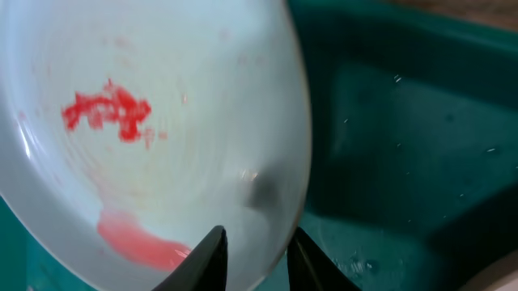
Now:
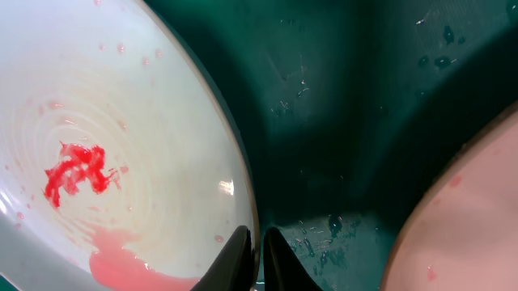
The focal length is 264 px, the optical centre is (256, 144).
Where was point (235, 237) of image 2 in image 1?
on the gripper
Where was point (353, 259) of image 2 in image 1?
out of view
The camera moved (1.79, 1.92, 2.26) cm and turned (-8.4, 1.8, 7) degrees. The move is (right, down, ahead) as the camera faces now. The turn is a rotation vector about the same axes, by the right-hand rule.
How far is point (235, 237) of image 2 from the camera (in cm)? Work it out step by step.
Match in image 1: it moves with the camera, so can't triangulate
Estimated depth ~ 8.1 cm
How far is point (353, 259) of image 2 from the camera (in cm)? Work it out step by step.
Match in image 1: out of view, so can't triangulate
Estimated depth ~ 10.1 cm
